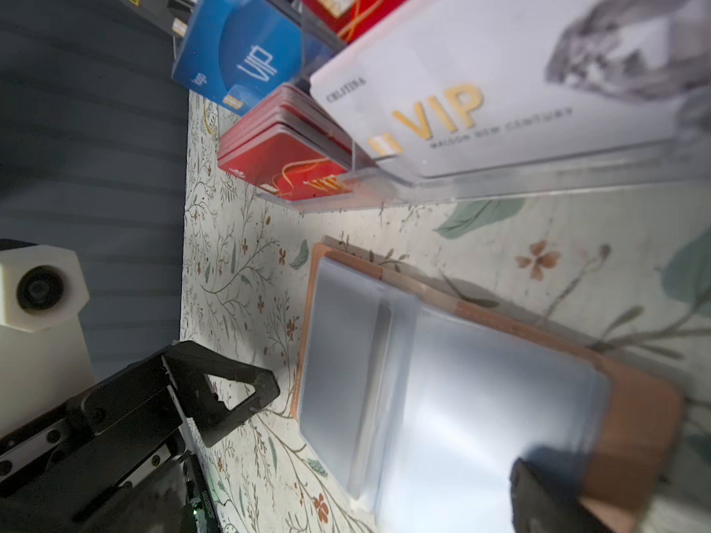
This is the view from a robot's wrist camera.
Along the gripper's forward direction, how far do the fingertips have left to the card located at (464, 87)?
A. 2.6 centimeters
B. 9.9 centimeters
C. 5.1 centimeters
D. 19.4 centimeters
A
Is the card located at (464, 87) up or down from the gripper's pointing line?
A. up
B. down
A
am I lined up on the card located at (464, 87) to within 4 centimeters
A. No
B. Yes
A
